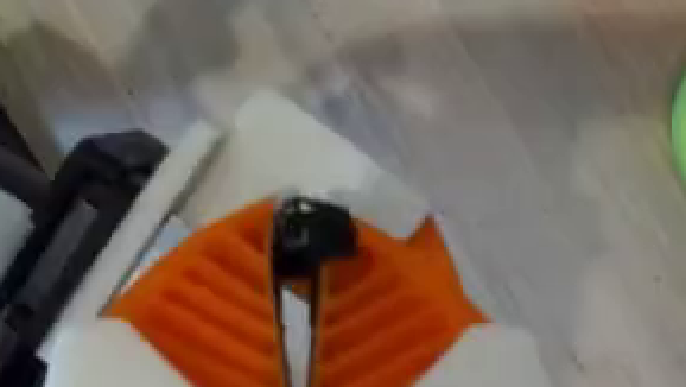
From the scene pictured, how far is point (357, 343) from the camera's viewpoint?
0.163 meters

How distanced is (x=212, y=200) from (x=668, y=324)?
25.2 cm

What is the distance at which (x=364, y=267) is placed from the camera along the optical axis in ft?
0.572

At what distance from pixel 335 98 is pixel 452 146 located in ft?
0.177

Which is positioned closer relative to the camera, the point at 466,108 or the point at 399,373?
the point at 399,373

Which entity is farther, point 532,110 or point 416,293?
point 532,110

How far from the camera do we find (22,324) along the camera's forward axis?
197mm

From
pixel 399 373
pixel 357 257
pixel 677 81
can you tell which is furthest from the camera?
pixel 677 81

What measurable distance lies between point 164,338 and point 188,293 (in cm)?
1.0

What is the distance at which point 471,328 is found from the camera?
164 mm

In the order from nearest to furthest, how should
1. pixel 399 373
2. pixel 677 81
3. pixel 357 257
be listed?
pixel 399 373
pixel 357 257
pixel 677 81

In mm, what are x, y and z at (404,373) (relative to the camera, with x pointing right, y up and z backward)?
(11, -32, -155)

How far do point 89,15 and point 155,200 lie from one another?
8.86 inches

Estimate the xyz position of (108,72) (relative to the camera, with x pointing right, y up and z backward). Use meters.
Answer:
(-0.107, 0.055, -0.390)

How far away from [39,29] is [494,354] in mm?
306

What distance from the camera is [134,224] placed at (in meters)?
0.192

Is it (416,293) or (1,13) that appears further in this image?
(1,13)

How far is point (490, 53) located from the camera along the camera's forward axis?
1.215ft

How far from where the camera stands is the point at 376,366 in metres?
0.157

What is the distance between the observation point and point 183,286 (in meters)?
0.164

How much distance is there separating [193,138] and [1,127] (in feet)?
0.788

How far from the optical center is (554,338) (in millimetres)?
382

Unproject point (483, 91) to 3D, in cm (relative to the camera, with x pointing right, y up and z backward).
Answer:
(5.8, 4.3, -37.3)
